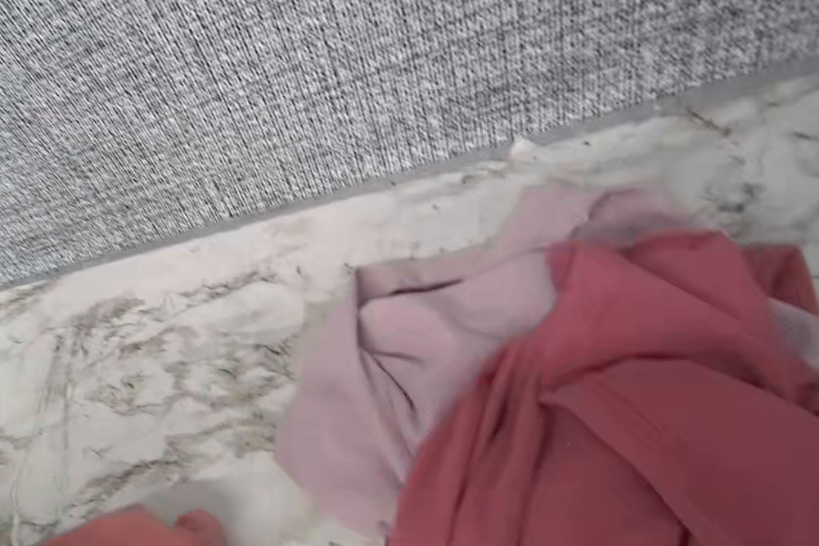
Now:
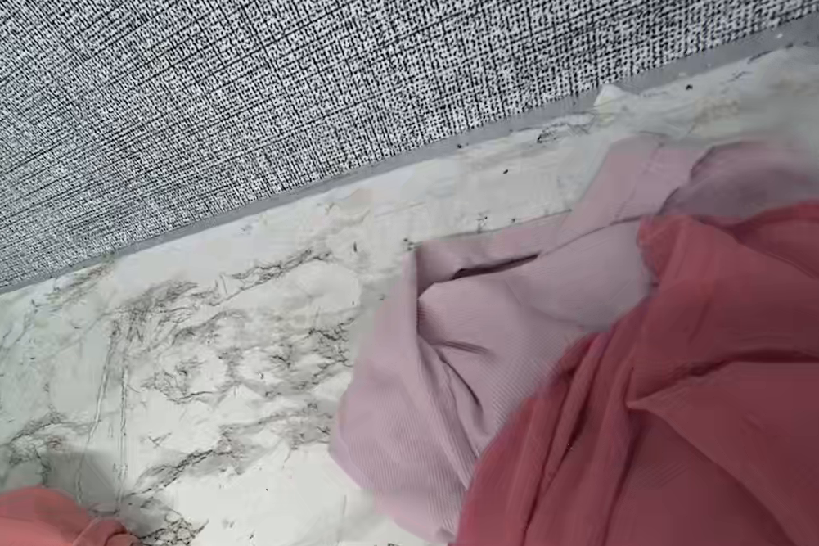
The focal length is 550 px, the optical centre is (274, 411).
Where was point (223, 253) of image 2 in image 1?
[171, 272]
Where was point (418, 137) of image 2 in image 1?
[357, 174]
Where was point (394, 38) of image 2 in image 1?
[336, 83]
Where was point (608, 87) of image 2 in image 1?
[521, 140]
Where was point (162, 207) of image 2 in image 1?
[110, 227]
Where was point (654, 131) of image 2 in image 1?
[559, 178]
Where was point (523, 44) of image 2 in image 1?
[449, 97]
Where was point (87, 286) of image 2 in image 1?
[29, 302]
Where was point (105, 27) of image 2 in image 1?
[62, 49]
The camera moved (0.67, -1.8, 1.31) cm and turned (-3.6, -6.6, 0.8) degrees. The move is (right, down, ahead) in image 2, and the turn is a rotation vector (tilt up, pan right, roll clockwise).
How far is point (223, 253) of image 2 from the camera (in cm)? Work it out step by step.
In image 1: (171, 272)
Lens distortion: small, but non-square pixels can throw off triangulation
Estimated depth ≈ 50.7 cm
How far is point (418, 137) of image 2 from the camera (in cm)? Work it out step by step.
In image 1: (357, 174)
Lens distortion: small, but non-square pixels can throw off triangulation
Estimated depth ≈ 43.6 cm
